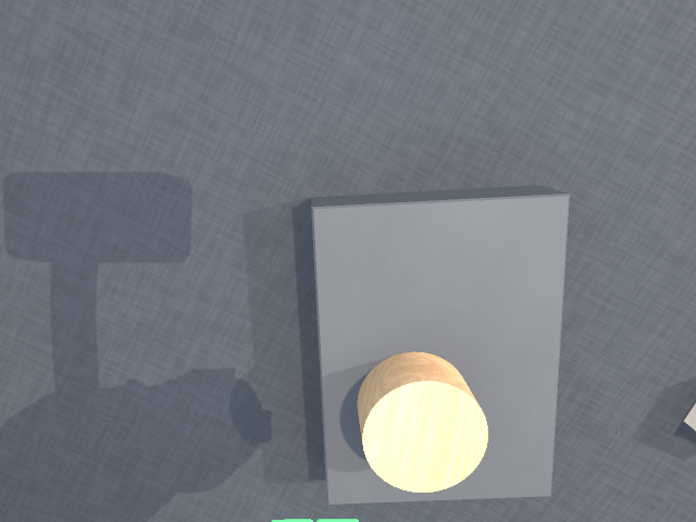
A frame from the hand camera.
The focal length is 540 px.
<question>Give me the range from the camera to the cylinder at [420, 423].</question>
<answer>Roughly 0.203 metres from the viewpoint.</answer>
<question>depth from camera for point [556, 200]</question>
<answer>It's 0.212 metres away.</answer>
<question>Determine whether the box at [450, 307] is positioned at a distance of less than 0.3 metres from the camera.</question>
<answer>Yep</answer>
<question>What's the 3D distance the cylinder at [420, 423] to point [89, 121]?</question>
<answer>That's roughly 0.181 metres.</answer>
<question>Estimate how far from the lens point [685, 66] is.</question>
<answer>Approximately 0.233 metres.</answer>
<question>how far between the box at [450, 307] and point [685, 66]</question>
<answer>About 0.138 metres.</answer>
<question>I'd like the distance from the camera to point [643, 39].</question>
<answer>Maybe 0.229 metres.</answer>
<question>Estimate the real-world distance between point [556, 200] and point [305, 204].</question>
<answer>roughly 0.100 metres</answer>
